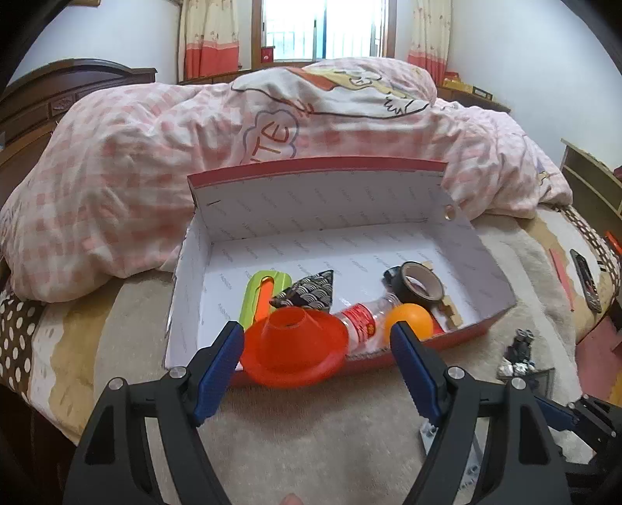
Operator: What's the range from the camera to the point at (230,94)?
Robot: 0.256 m or so.
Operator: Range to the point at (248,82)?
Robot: 0.241 m or so.
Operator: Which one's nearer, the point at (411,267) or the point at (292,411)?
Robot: Should be the point at (292,411).
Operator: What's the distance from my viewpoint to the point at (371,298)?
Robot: The camera is 0.214 m from the point at (371,298).
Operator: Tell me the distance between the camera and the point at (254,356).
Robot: 0.127 m.
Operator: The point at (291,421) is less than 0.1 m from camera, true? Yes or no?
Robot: no
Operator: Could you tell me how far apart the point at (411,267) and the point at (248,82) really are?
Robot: Looks like 0.300 m.
